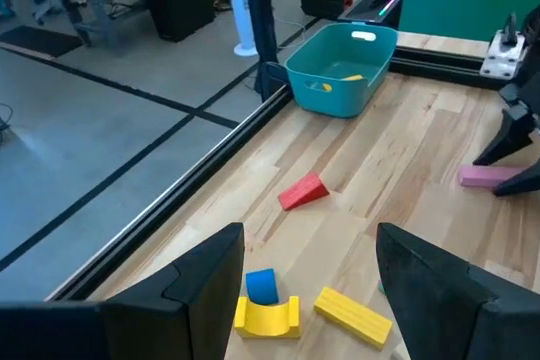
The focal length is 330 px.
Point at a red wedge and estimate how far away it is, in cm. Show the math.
Location: (303, 192)
Opposite edges: (280, 203), (322, 182)
Size in pixels = √((322 - 280)² + (203 - 182)²) = 47 px
Actual size ≈ 6.2 cm
Depth = focal length · actual size / size in pixels = 330 · 6.2 / 47 = 43.5 cm
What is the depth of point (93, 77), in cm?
281.7
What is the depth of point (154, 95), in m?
2.448
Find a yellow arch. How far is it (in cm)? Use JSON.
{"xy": [266, 315], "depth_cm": 31.9}
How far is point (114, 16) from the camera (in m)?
3.114
